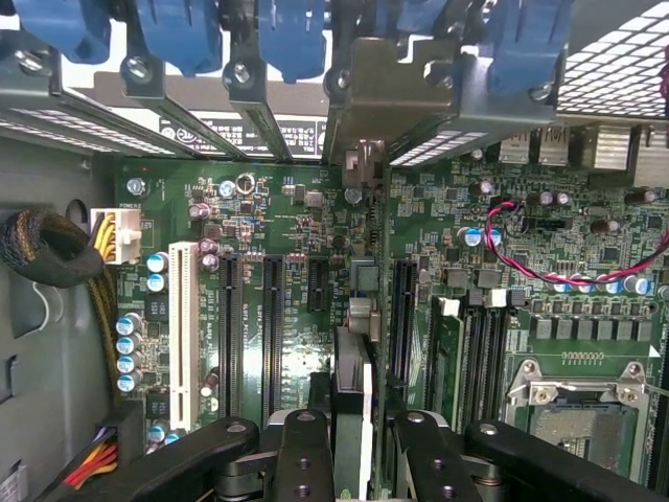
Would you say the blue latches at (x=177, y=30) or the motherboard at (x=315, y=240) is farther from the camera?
motherboard
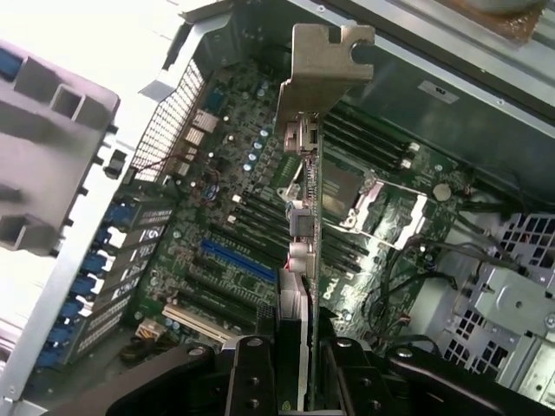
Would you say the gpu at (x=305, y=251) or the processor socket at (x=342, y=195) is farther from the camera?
processor socket
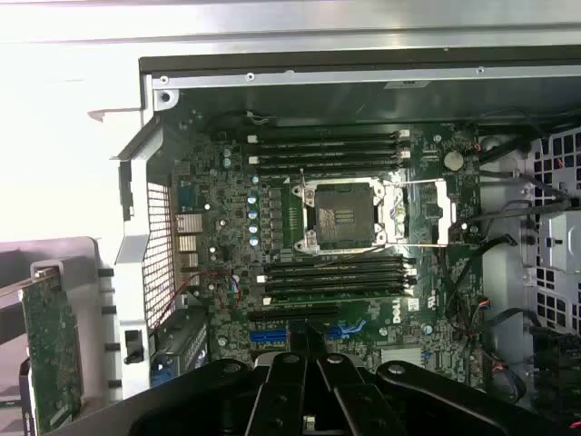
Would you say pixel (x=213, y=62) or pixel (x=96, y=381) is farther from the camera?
pixel (x=96, y=381)
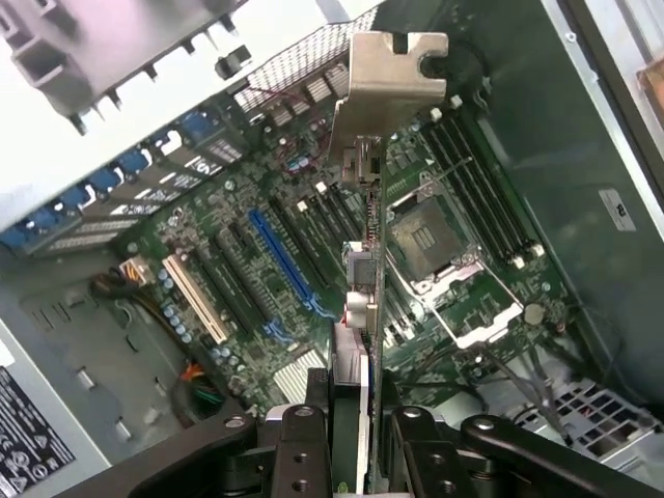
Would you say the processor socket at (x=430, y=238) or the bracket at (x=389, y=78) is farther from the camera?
processor socket
